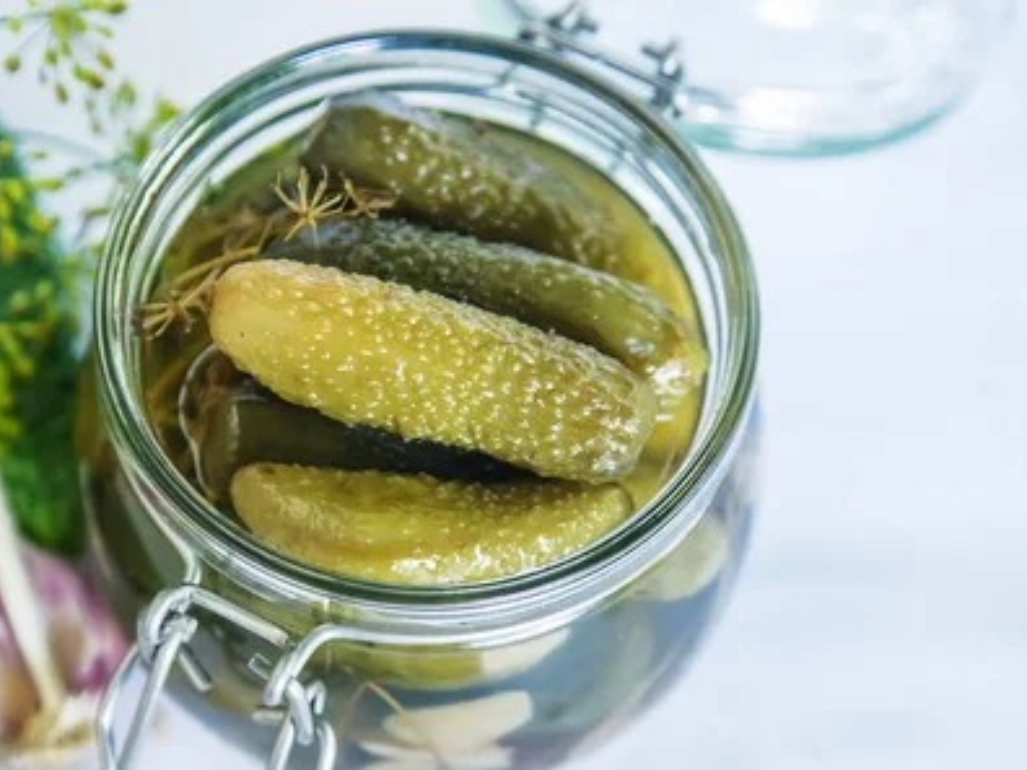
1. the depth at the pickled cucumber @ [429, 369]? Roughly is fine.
It's 36 centimeters away.
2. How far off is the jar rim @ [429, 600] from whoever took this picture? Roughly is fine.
The depth is 36 centimeters.
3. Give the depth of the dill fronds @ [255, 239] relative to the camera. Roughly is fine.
It's 40 centimeters away.
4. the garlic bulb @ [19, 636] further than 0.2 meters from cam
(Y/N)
Y
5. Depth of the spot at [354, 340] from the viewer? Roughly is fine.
36 centimeters, roughly.
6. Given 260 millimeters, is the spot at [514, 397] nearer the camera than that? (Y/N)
N
